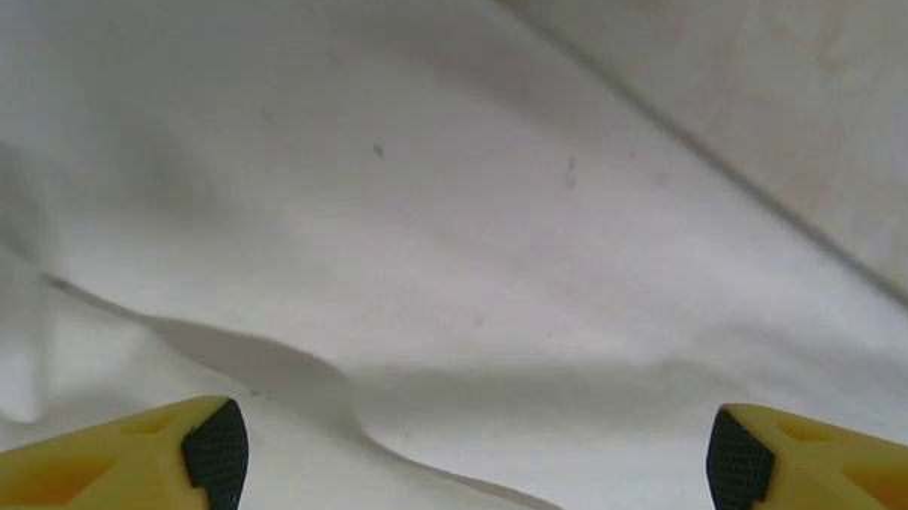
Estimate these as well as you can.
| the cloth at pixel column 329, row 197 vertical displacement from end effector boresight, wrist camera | up 14 millimeters |
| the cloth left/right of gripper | left |
